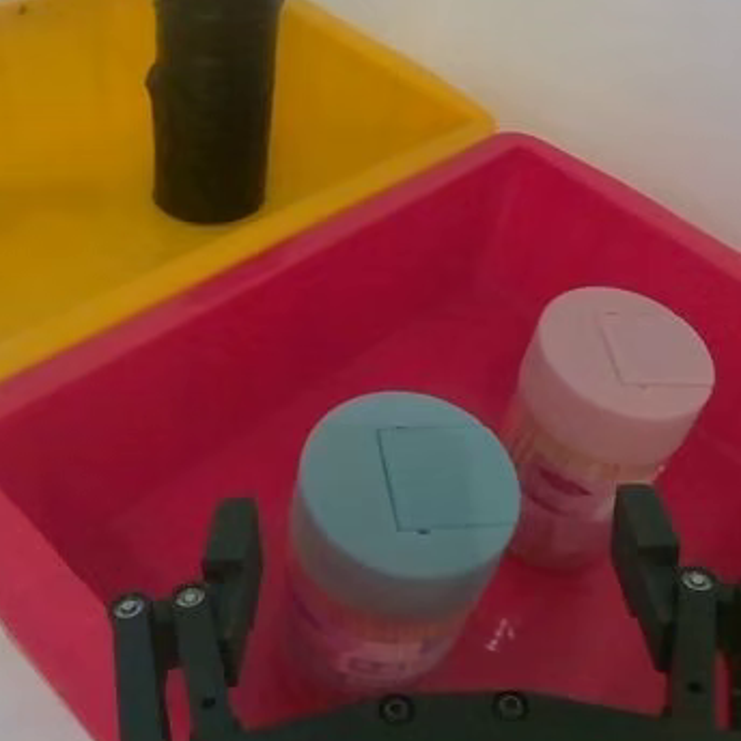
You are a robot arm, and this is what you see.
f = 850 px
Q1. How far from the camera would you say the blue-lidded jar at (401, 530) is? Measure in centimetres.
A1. It's 17.2 cm away.

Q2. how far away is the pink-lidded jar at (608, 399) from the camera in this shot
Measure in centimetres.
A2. 21.2 cm from the camera.

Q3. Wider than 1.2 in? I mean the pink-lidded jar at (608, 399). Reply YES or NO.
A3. YES

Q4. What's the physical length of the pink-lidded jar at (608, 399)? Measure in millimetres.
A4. I'd put the pink-lidded jar at (608, 399) at 85 mm.

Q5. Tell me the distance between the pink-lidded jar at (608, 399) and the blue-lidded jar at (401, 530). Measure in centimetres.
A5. Estimated: 6.9 cm.

